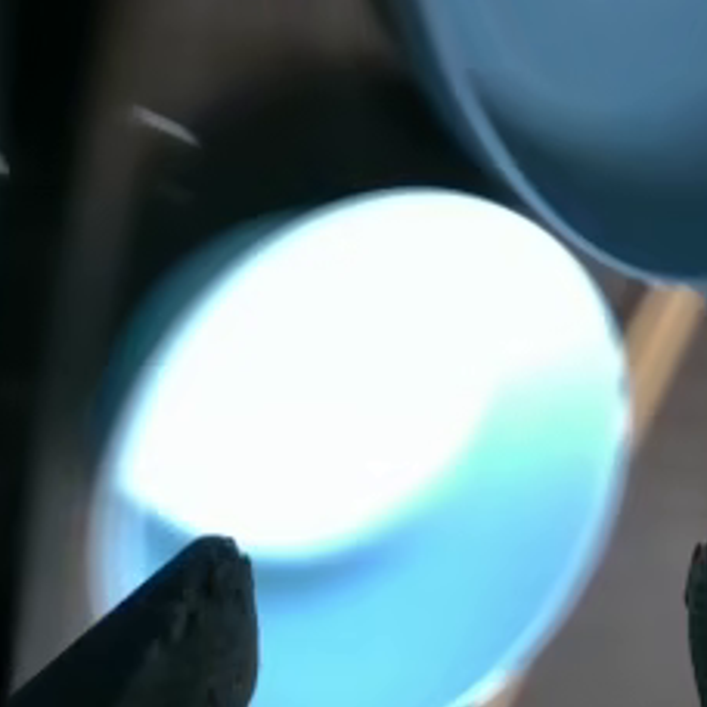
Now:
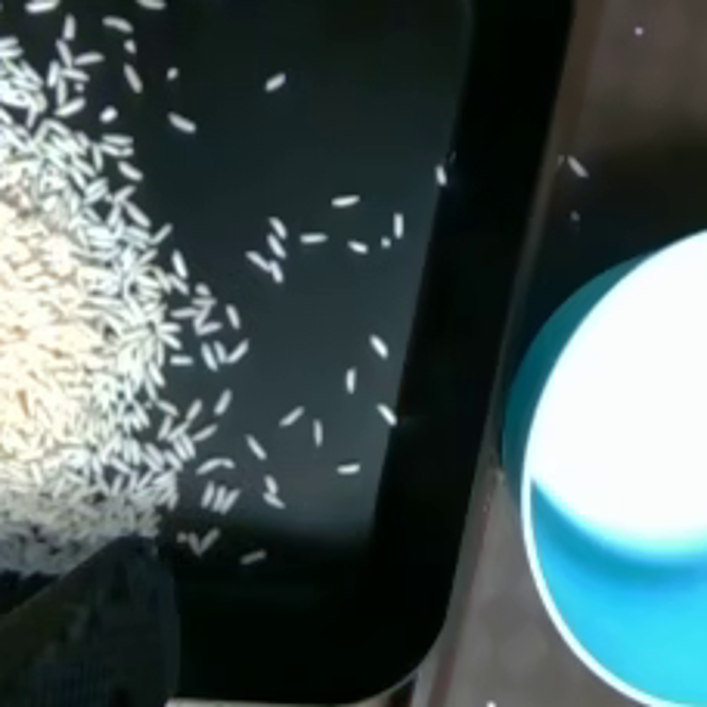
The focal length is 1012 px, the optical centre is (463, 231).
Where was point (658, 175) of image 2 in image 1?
[280, 123]
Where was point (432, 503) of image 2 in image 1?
[13, 580]
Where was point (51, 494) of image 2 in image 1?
out of view
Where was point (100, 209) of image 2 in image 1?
out of view
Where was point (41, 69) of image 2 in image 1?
out of view
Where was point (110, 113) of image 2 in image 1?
out of view
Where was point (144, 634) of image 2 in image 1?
on the gripper
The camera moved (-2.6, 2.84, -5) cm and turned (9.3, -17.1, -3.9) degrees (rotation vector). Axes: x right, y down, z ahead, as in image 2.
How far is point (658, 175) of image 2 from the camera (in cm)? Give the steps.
Same point in image 1: (280, 123)
Lens distortion: small
Corrected for the turn = (280, 123) rotated by (-9.3, 17.1, 3.9) degrees = (587, 287)
Disparity in y = 287 - 175 = 112 px
Pixels from centre = 287 - 231 = 56 px
Depth = (focal length × move down - pixels from centre × move ahead) / disparity = (1012 × 2.84 - 56 × (-5)) / 112 = (2874.08 - (-280)) / 112 = 3154.08 / 112 = 28.2 cm
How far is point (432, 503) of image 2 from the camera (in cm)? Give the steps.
Same point in image 1: (13, 580)
Lens distortion: small
Corrected for the turn = (13, 580) rotated by (-9.3, 17.1, 3.9) degrees = (297, 715)
Disparity in y = 715 - 503 = 212 px
Pixels from centre = 715 - 231 = 484 px
Depth = (focal length × move down - pixels from centre × move ahead) / disparity = (1012 × 2.84 - 484 × (-5)) / 212 = (2874.08 - (-2420)) / 212 = 5294.08 / 212 = 25.0 cm
